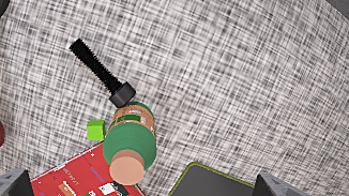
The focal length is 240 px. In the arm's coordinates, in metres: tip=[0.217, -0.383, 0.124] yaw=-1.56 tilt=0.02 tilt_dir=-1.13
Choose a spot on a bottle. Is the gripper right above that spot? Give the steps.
Bottle: at (131, 142)
Spot straight below the gripper: (144, 84)
Offset right in the image ~ -0.011 m
Offset up in the image ~ -0.032 m
Image right, in the arm's axes = (cos(yaw), sin(yaw)) = (cos(-1.56), sin(-1.56)) = (0.011, -1.000)
Image up, in the arm's axes = (-sin(yaw), cos(yaw)) = (1.000, 0.011)
Move = offset right * image right + offset up * image up = -0.011 * (0.011, -1.000) + (-0.032) * (1.000, 0.011) = (-0.032, 0.011) m
New position = tip + move = (0.217, -0.383) + (-0.032, 0.011) = (0.185, -0.372) m
Distance to move = sqrt((-0.032)**2 + 0.011**2) = 0.034 m
Lined up (within 0.02 m)? 0.034 >= 0.02, so no
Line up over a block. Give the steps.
Block: at (96, 130)
Spot straight below the gripper: (144, 84)
Offset right in the image ~ -0.060 m
Offset up in the image ~ -0.053 m
Image right, in the arm's axes = (cos(yaw), sin(yaw)) = (cos(-1.56), sin(-1.56)) = (0.011, -1.000)
Image up, in the arm's axes = (-sin(yaw), cos(yaw)) = (1.000, 0.011)
Move = offset right * image right + offset up * image up = -0.060 * (0.011, -1.000) + (-0.053) * (1.000, 0.011) = (-0.054, 0.059) m
New position = tip + move = (0.217, -0.383) + (-0.054, 0.059) = (0.163, -0.324) m
Distance to move = sqrt((-0.054)**2 + 0.059**2) = 0.080 m
Lined up already (within 0.02 m)? 0.080 >= 0.02, so no
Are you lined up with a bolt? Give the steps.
Bolt: at (109, 81)
Spot straight below the gripper: (144, 84)
Offset right in the image ~ -0.041 m
Offset up in the image ~ 0.008 m
Image right, in the arm's axes = (cos(yaw), sin(yaw)) = (cos(-1.56), sin(-1.56)) = (0.011, -1.000)
Image up, in the arm's axes = (-sin(yaw), cos(yaw)) = (1.000, 0.011)
Move = offset right * image right + offset up * image up = -0.041 * (0.011, -1.000) + 0.008 * (1.000, 0.011) = (0.008, 0.041) m
New position = tip + move = (0.217, -0.383) + (0.008, 0.041) = (0.225, -0.342) m
Distance to move = sqrt(0.008**2 + 0.041**2) = 0.042 m
Lined up (within 0.02 m)? 0.042 >= 0.02, so no
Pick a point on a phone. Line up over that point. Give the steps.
Phone: at (213, 193)
Spot straight below the gripper: (144, 84)
Offset right in the image ~ 0.106 m
Offset up in the image ~ -0.164 m
Image right, in the arm's axes = (cos(yaw), sin(yaw)) = (cos(-1.56), sin(-1.56)) = (0.011, -1.000)
Image up, in the arm's axes = (-sin(yaw), cos(yaw)) = (1.000, 0.011)
Move = offset right * image right + offset up * image up = 0.106 * (0.011, -1.000) + (-0.164) * (1.000, 0.011) = (-0.163, -0.108) m
New position = tip + move = (0.217, -0.383) + (-0.163, -0.108) = (0.054, -0.491) m
Distance to move = sqrt((-0.163)**2 + (-0.108)**2) = 0.196 m
Lined up already (within 0.02 m)? 0.196 >= 0.02, so no
